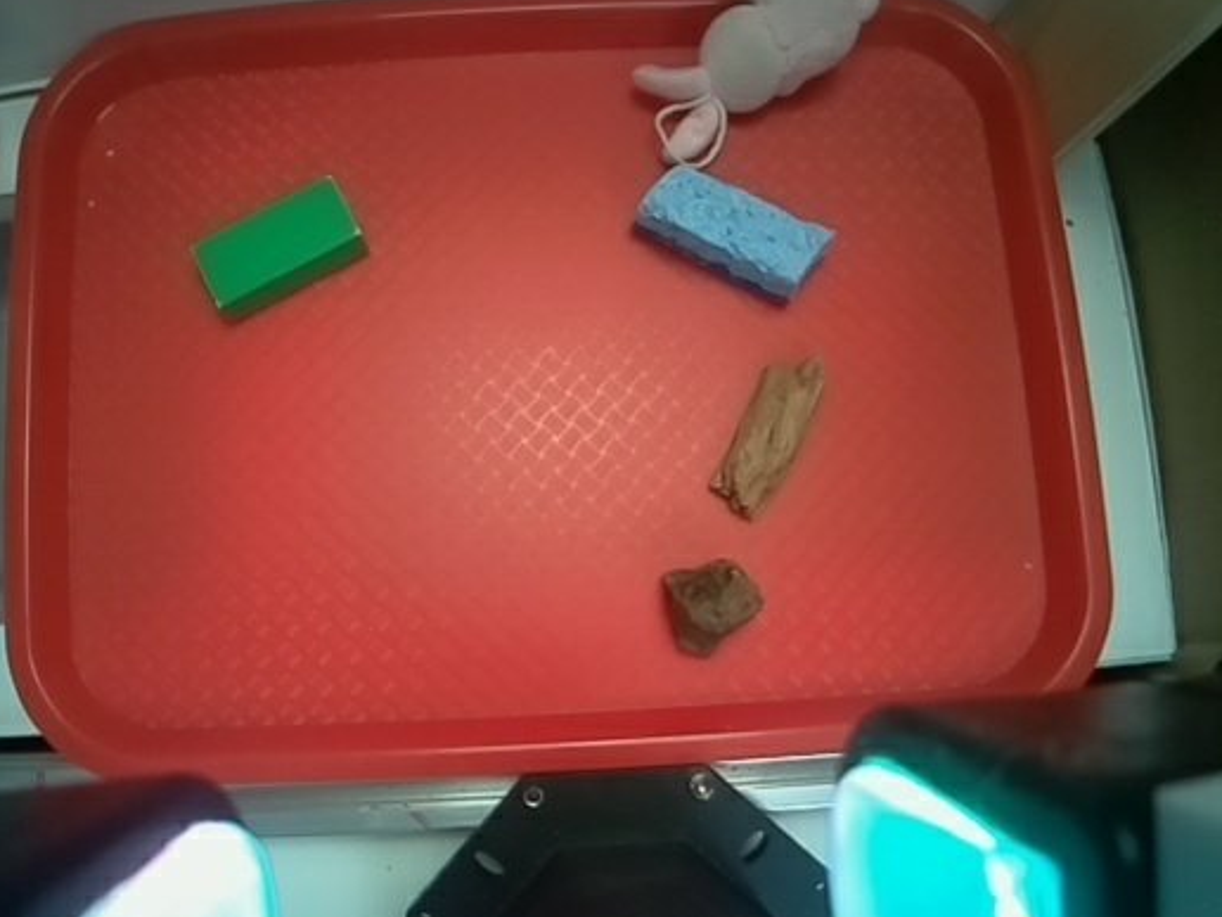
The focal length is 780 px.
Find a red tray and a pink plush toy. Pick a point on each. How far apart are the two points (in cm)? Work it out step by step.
Red tray: at (550, 702), depth: about 29.2 cm
Pink plush toy: at (768, 39), depth: about 28.5 cm
Gap across the image: about 26.4 cm
Depth gap = 29.2 - 28.5 = 0.7 cm
Straight-line distance = sqrt(gap across the image^2 + depth gap^2) = sqrt(26.4^2 + 0.7^2) = 26.4 cm
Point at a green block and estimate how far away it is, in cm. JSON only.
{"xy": [280, 242], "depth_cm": 29.5}
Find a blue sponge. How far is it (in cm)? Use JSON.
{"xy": [732, 228], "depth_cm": 28.9}
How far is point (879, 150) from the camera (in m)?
0.314
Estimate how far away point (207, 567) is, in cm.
29.3
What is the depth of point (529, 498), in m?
0.298
